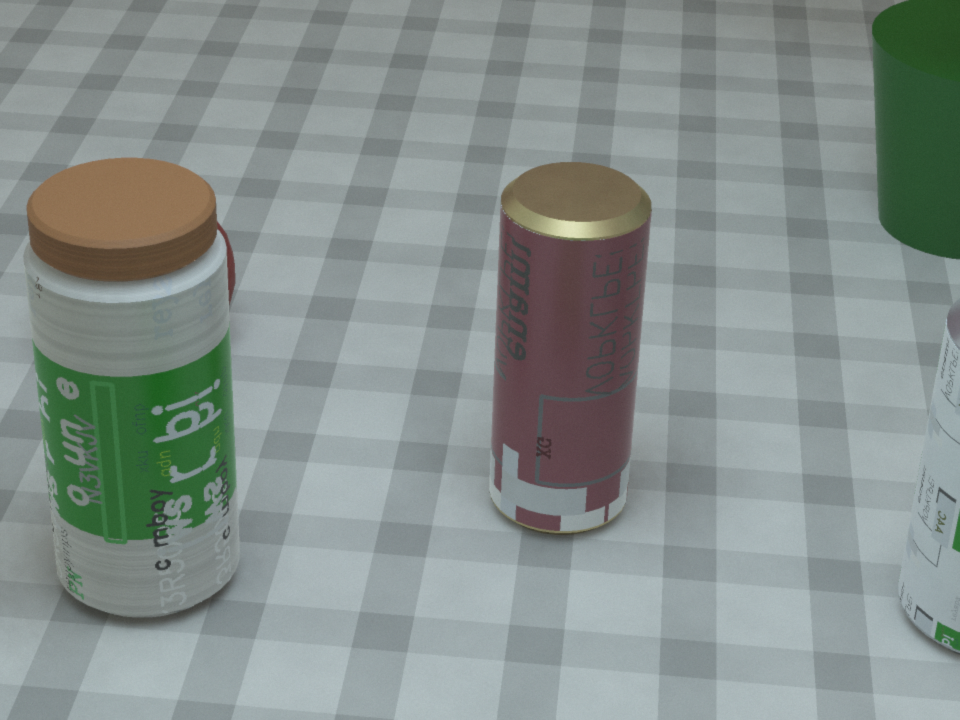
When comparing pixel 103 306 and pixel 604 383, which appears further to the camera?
pixel 604 383

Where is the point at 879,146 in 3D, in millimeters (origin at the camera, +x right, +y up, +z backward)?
(188, 101, -944)

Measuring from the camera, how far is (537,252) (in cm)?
68.8

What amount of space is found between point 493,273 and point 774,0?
0.376m

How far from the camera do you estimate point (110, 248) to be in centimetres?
62.2

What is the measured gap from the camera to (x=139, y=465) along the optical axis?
0.664 m

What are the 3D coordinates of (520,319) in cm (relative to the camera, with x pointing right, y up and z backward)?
(1.4, 1.4, -70.6)

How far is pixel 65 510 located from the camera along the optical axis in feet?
2.247

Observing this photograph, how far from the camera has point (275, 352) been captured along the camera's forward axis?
85.5 centimetres

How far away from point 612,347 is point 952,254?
293 mm

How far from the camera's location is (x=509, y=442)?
2.419 feet

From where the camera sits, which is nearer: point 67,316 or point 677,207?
point 67,316

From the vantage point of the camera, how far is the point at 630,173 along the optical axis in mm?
1006

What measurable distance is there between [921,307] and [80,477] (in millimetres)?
411

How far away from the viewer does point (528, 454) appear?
28.86 inches

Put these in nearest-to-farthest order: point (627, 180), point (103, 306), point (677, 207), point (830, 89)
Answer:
point (103, 306) → point (627, 180) → point (677, 207) → point (830, 89)

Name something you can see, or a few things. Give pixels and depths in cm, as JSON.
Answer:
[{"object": "can", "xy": [567, 345], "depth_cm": 70.3}]

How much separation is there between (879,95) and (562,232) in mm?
302
